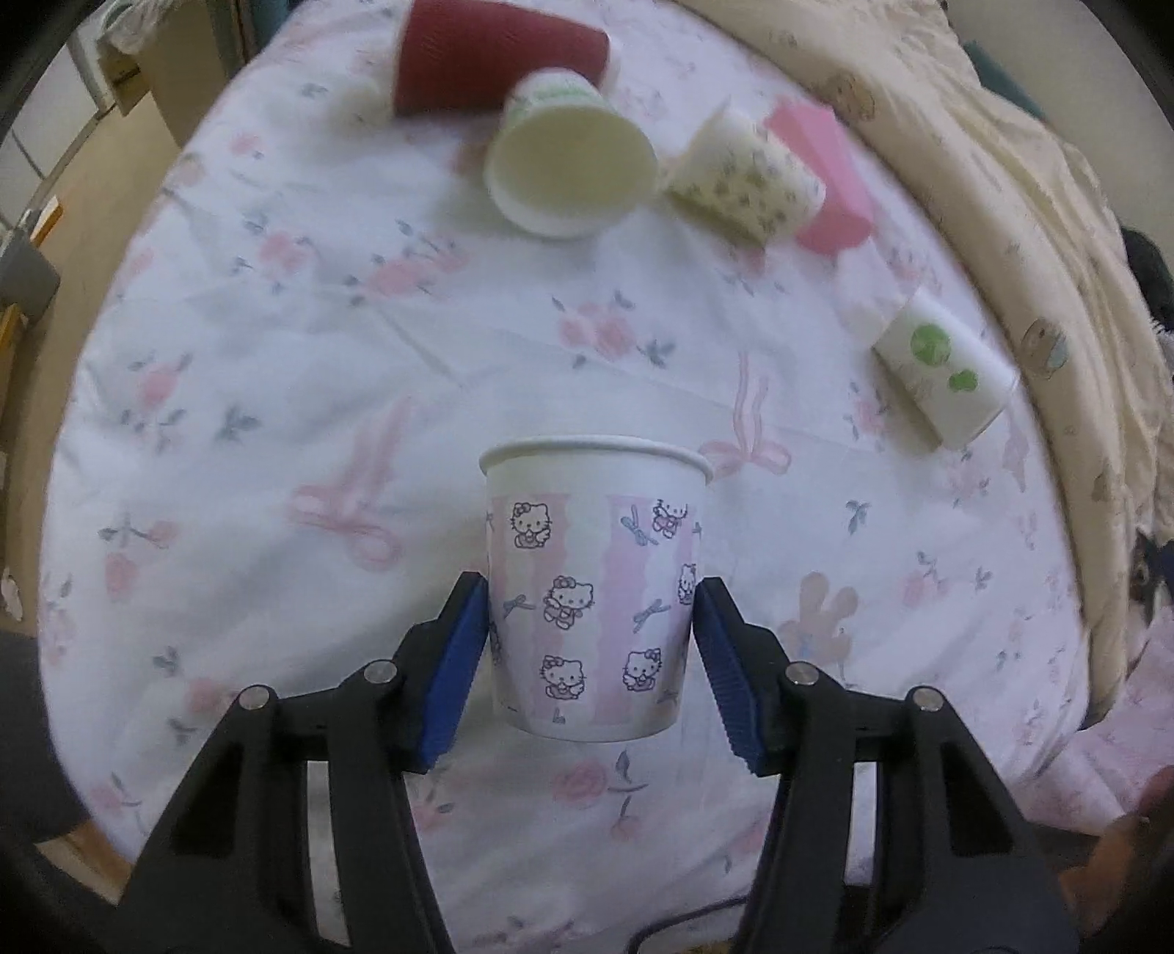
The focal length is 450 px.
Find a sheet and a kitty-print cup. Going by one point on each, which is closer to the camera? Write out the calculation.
Sheet: pixel (323, 282), depth: about 16.1 cm
Kitty-print cup: pixel (593, 521), depth: about 9.6 cm
Compare the depths: 9.6 < 16.1
Closer to the camera: kitty-print cup
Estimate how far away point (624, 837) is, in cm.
13.6
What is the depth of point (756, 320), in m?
0.209
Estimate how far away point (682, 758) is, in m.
0.152
